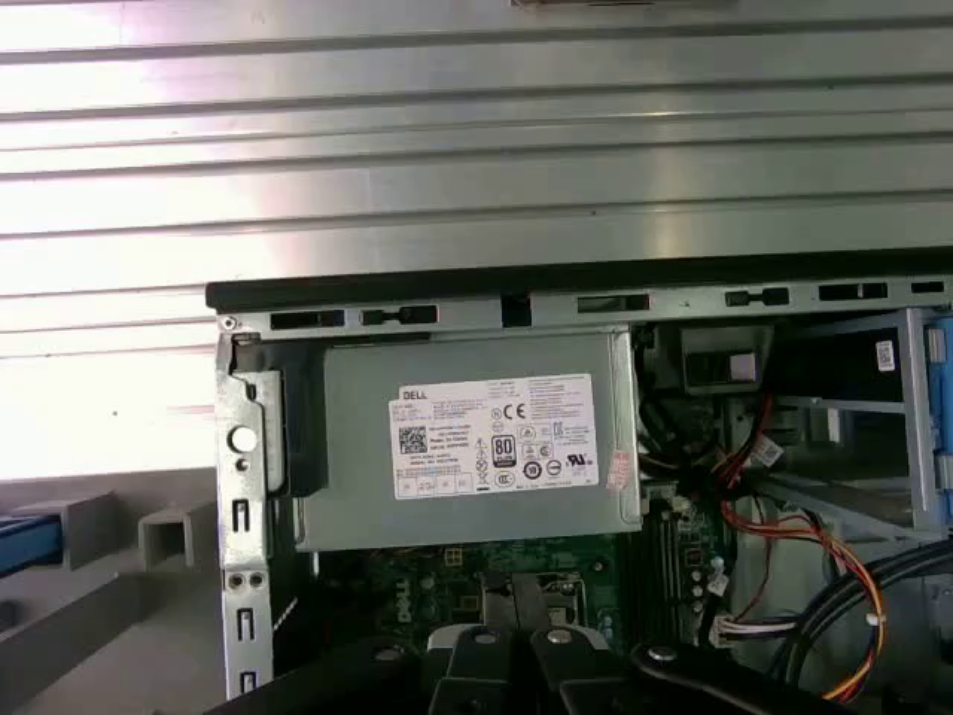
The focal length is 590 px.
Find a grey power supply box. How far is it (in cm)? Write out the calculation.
Pixel: (487, 438)
Edges: (326, 447), (635, 427)
Span in the image = √((635 - 326)² + (447 - 427)²) = 310 px
True span ≈ 11.7 cm
Distance from the camera = focal length · true span / span in the image = 590 · 11.7 / 310 = 22.3 cm
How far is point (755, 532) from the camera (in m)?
0.332
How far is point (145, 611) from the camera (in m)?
0.366
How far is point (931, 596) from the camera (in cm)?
38.2
